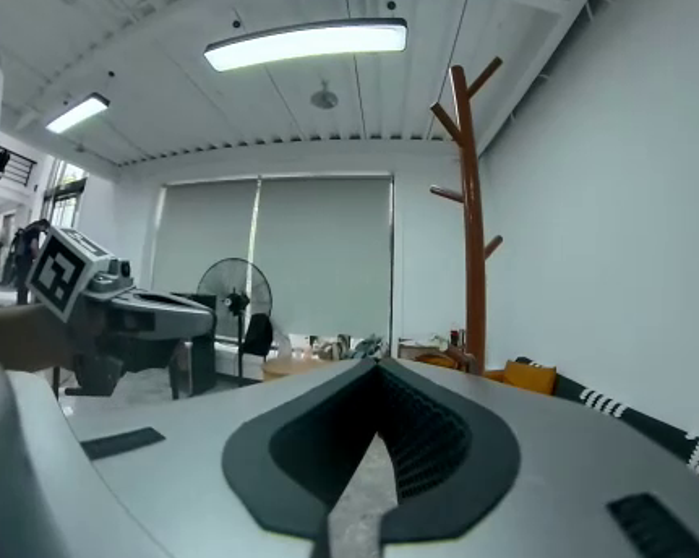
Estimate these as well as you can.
Can you tell how far the surface at (516, 281) is from the camera?
Seen from the camera, the surface at (516, 281) lies at a depth of 1.83 m.

Give me the depth of the coat rack at (474, 239).
From the lens, the coat rack at (474, 239) is about 0.37 m away.

Could you estimate how far the surface at (550, 98) is from the camera?
The scene depth at the surface at (550, 98) is 1.07 m.

